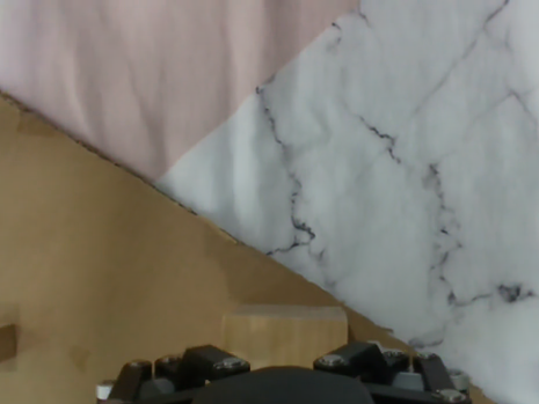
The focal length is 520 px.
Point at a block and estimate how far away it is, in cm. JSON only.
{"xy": [276, 335], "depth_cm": 24.2}
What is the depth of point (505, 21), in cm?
31.6
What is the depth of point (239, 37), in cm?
32.1
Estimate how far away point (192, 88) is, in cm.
32.0
